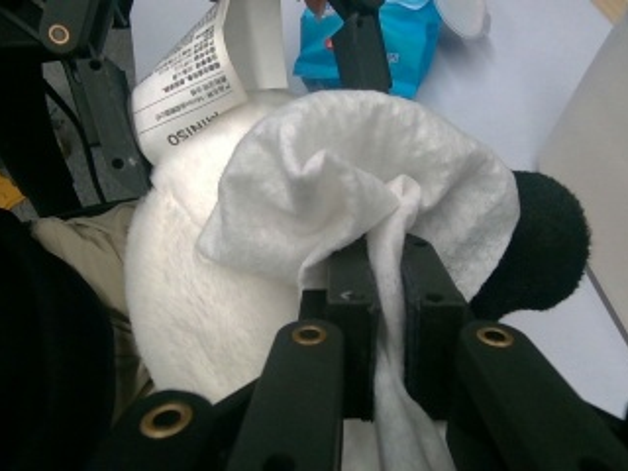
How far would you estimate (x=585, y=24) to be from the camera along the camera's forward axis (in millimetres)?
451

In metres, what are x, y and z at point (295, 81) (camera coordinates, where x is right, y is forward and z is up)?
(-0.018, 0.412, 0.149)

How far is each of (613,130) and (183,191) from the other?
0.855 feet

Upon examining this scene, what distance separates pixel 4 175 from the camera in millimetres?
1208

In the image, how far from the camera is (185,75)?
0.14 meters

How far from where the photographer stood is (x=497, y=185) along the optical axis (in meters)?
0.11

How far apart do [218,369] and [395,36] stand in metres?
0.32

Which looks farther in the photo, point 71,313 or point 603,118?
point 71,313

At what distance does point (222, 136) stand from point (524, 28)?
44.9cm

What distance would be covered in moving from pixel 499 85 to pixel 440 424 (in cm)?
40.8

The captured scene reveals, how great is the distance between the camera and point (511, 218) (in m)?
0.11

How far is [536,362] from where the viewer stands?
6.1 centimetres

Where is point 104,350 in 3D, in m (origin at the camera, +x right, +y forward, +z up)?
(-0.184, 0.384, -0.102)

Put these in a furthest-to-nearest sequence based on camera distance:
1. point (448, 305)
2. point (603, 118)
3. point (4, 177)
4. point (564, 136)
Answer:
point (4, 177), point (564, 136), point (603, 118), point (448, 305)

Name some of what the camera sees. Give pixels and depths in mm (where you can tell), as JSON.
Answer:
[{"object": "bunched white wipe", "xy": [340, 185], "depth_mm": 92}, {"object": "black ear", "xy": [534, 244]}]

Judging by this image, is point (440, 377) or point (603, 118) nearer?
point (440, 377)

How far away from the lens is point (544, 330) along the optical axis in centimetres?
28.8

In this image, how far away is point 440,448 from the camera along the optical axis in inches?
2.84
